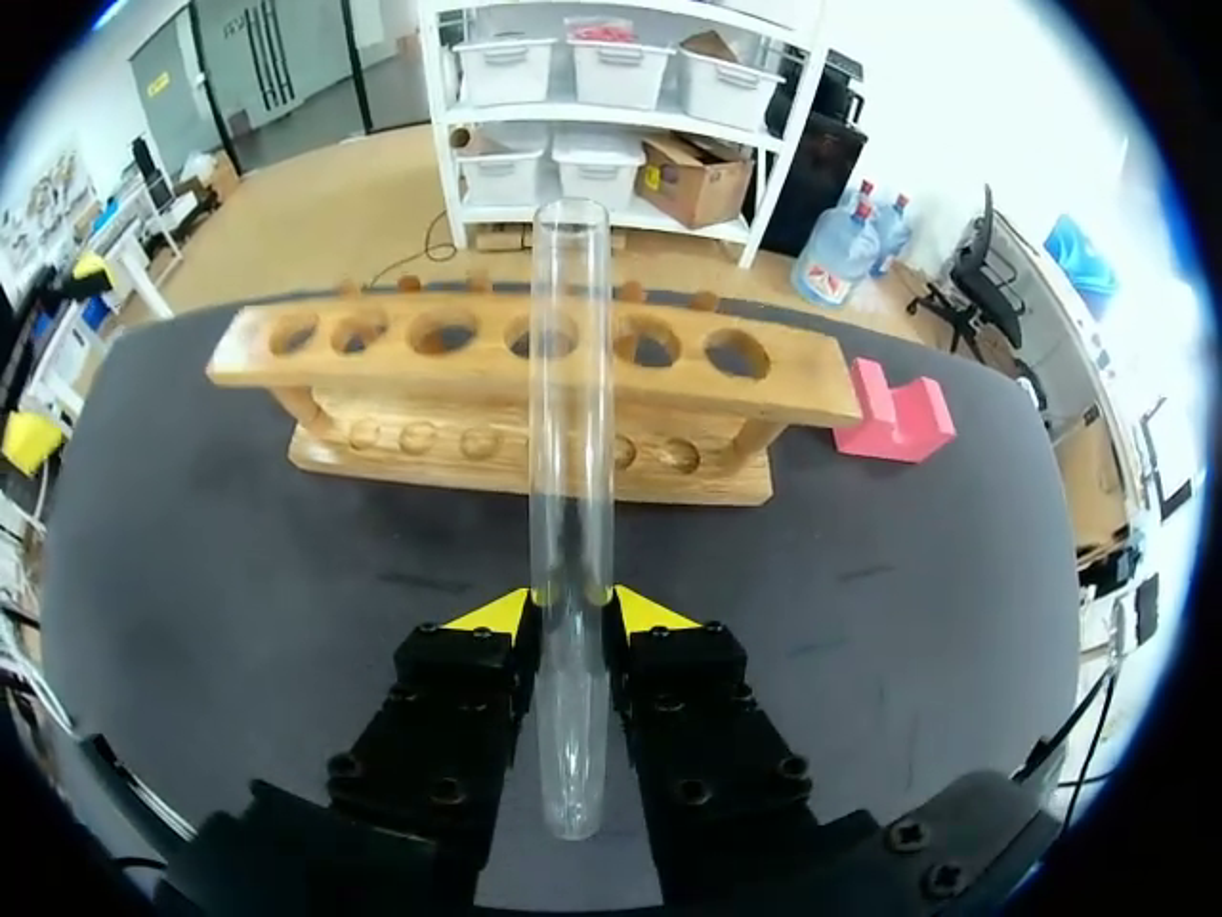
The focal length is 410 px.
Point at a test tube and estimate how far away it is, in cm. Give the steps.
Position in the image: (569, 287)
Edges: (531, 519), (611, 519)
Span in the image = 611 - 531 = 80 px
True span: about 2.0 cm
Distance from the camera = focal length * true span / span in the image = 410 * 2.0 / 80 = 10.2 cm
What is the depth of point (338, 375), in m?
0.11
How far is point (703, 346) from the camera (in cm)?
11.5
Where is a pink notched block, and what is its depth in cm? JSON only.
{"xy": [905, 428], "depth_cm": 18.7}
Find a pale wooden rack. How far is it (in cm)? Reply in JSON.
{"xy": [405, 383], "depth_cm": 10.8}
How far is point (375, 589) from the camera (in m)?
0.15
